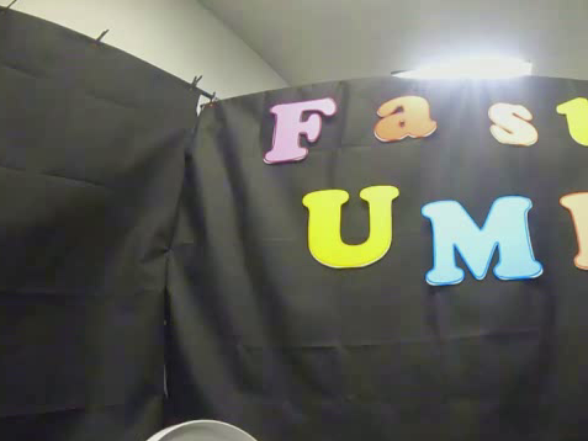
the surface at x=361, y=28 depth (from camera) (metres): 2.9
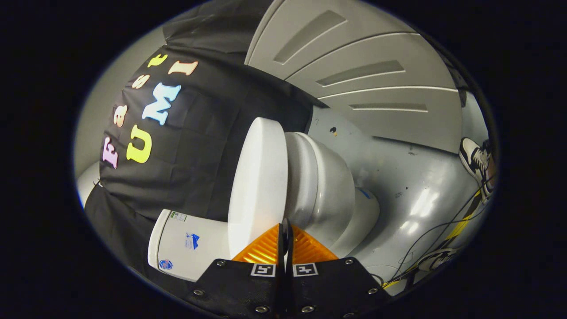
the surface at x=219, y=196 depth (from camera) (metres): 1.0
